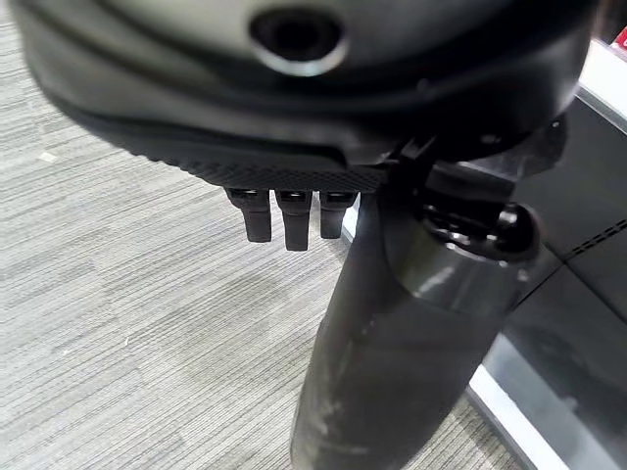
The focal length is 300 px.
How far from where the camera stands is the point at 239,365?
1.674 ft

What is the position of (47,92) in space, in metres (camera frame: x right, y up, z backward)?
(-0.048, 0.026, -0.050)

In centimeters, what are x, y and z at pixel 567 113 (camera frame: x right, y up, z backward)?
(24.2, 13.5, -29.9)

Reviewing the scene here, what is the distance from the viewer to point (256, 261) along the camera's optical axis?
597 millimetres

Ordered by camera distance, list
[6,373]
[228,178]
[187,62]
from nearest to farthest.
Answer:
[187,62] → [228,178] → [6,373]

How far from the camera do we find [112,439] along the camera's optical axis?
1.467 feet

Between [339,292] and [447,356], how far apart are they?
2.7cm

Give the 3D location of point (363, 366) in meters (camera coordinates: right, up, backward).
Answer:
(0.008, -0.028, -0.068)

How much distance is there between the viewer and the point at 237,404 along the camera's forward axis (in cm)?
48.6

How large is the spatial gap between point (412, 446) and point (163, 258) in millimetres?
607

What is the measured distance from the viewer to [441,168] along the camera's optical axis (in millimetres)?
60

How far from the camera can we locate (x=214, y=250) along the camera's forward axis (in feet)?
1.961

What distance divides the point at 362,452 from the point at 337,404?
1.6cm

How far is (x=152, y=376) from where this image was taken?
489 mm

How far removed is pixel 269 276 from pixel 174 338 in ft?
0.637

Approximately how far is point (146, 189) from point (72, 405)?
412mm

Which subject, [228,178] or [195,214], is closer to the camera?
[228,178]

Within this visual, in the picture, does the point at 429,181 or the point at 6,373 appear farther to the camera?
the point at 6,373

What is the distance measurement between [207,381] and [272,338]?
12.4 centimetres

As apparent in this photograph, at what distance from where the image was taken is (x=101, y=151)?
0.663m

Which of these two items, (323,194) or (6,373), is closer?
(323,194)

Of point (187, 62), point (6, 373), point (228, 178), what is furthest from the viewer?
point (6, 373)

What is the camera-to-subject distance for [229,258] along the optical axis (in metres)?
0.594
